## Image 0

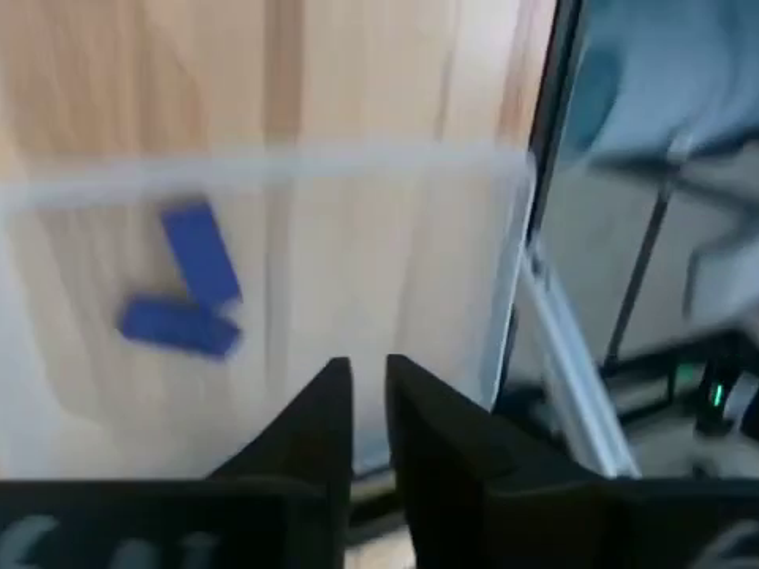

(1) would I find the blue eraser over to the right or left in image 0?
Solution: left
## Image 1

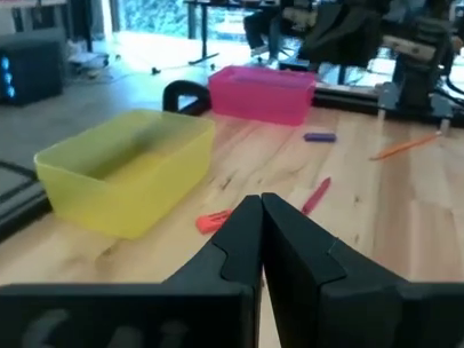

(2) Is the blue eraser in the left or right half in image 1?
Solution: right
